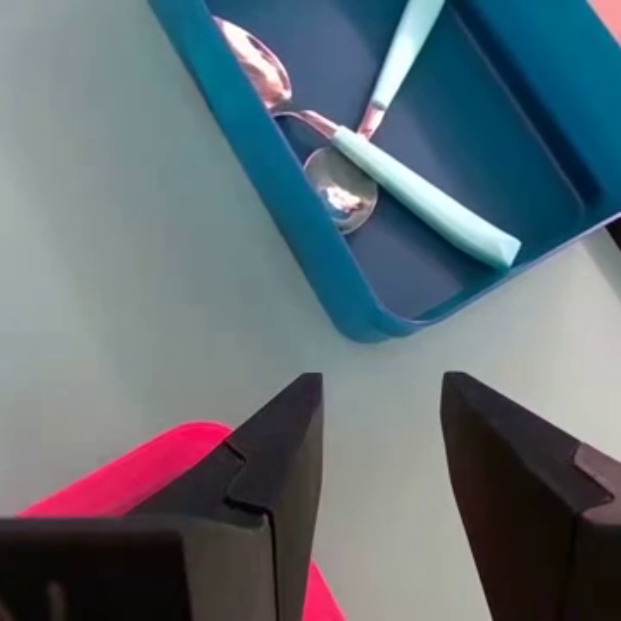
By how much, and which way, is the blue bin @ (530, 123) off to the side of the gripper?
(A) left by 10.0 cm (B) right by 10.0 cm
B
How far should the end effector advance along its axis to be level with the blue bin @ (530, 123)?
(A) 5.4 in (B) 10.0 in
B
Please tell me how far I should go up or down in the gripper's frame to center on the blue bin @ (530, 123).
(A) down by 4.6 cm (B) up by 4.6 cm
B
